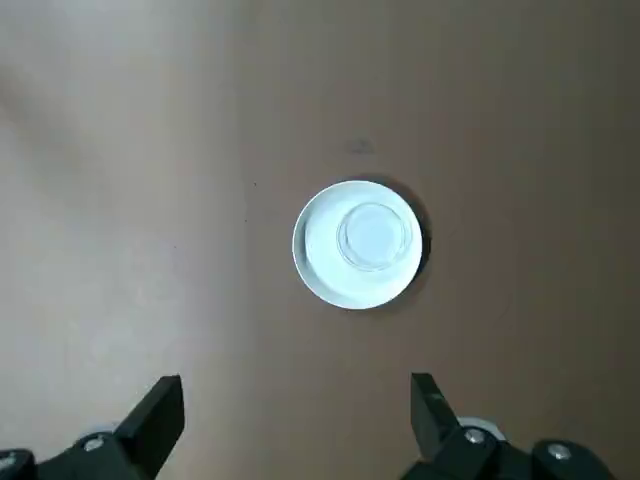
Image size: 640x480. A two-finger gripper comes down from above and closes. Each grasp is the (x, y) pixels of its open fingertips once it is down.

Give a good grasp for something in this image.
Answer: [[400, 229], [423, 221]]

